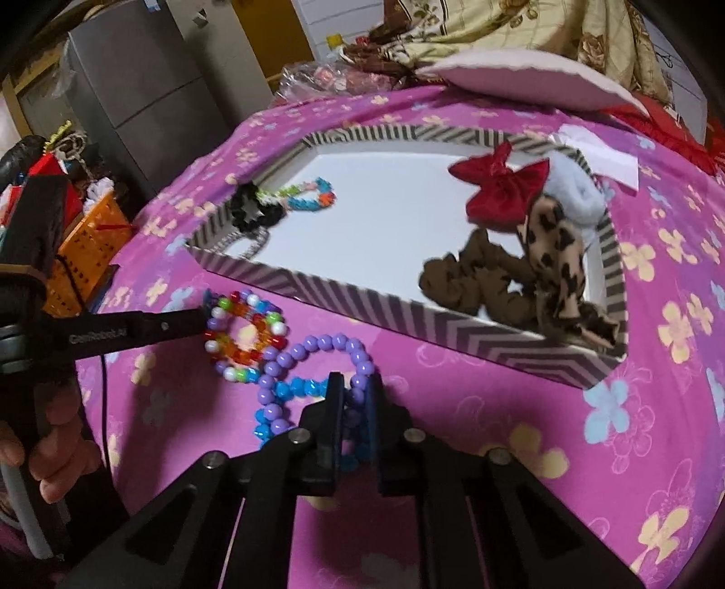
<question>Find how much deeper point (490, 260) is than point (533, 330) in this image. In millimeters, please.</question>
<answer>21</answer>
<question>Is point (159, 401) nearer to the point the photo was taken from than point (518, 403)?</question>
<answer>No</answer>
<question>Measure the straight-line distance from point (505, 379) to point (159, 401). In millimeters, please.</question>
<answer>240</answer>
<question>Which one is more in the foreground, point (275, 76) or point (505, 379)?</question>
<answer>point (505, 379)</answer>
<question>What's the camera depth reading for point (168, 478) (millimeters)?</question>
<answer>134</answer>
